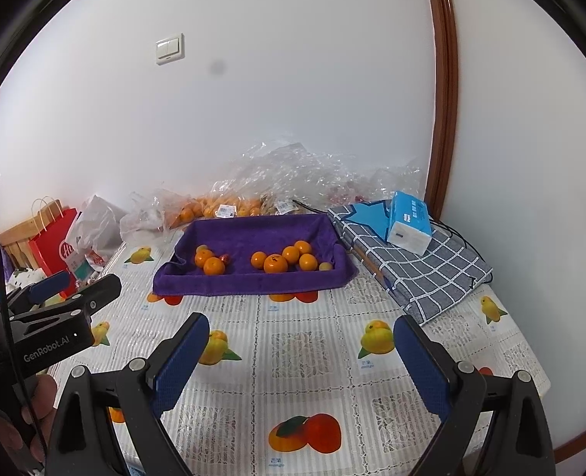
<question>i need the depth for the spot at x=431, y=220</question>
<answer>57.9 cm</answer>
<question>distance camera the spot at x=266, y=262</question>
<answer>41.1 cm</answer>
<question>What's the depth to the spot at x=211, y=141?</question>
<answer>61.4 cm</answer>
